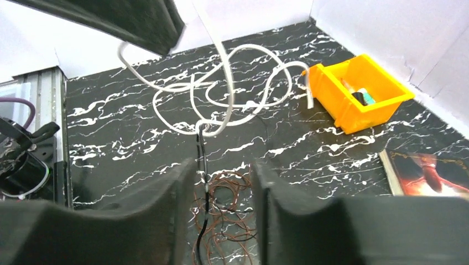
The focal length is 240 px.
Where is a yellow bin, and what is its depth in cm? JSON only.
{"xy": [332, 99], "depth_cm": 46.9}
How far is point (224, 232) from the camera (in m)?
0.349
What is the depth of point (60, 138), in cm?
45.3
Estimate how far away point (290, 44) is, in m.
0.663
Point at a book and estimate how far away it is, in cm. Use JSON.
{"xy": [426, 174], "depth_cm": 40.1}
